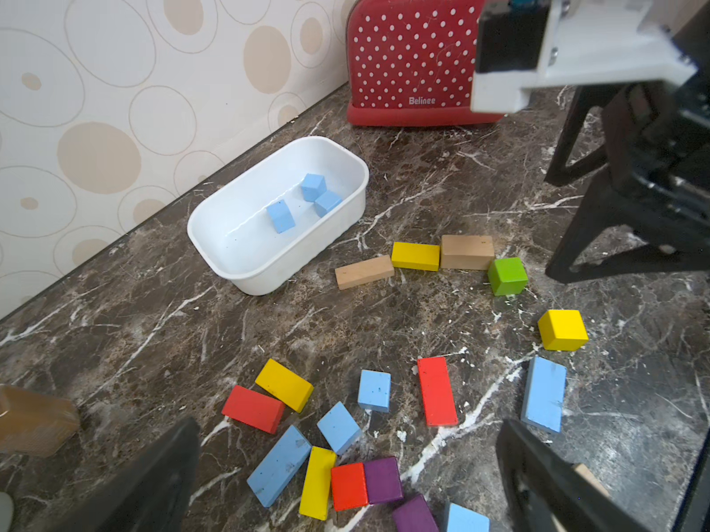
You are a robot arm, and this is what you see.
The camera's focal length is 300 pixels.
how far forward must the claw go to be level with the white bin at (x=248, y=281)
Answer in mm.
246
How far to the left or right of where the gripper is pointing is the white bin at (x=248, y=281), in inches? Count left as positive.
+5
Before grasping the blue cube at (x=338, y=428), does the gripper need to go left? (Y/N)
Y
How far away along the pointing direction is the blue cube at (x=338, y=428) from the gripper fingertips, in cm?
12
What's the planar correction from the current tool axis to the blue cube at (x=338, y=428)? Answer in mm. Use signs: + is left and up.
[+10, -165]
